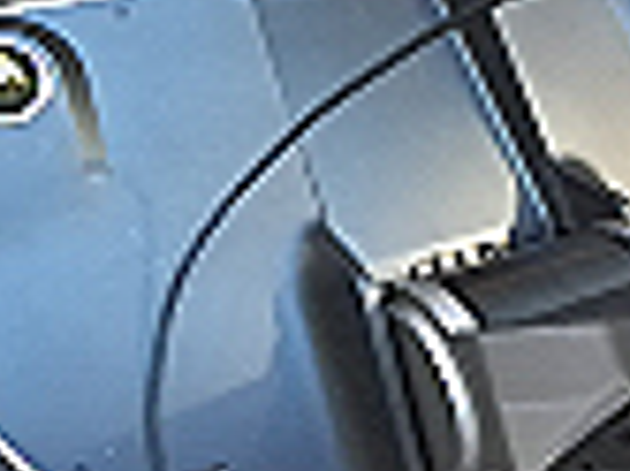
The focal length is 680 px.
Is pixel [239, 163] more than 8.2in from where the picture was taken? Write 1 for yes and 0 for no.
1

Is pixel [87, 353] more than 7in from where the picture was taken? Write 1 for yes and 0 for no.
1

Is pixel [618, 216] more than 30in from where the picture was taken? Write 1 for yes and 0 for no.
0

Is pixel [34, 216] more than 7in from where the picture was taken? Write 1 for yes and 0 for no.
1

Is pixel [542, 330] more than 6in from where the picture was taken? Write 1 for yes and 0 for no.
1

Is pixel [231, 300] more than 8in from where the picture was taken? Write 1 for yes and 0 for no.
1

